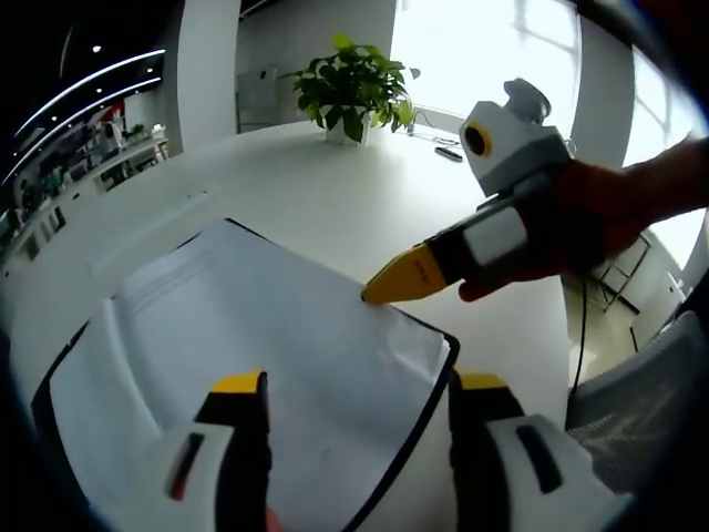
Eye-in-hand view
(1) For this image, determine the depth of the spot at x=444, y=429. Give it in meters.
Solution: 0.120m
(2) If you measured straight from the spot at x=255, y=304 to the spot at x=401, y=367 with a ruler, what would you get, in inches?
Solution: 4.8in
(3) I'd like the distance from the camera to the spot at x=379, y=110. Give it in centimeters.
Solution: 58.1cm
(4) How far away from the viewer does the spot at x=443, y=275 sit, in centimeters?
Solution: 11.9cm
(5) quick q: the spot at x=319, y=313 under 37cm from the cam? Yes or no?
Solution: yes
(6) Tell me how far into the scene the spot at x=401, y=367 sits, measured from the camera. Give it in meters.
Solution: 0.140m
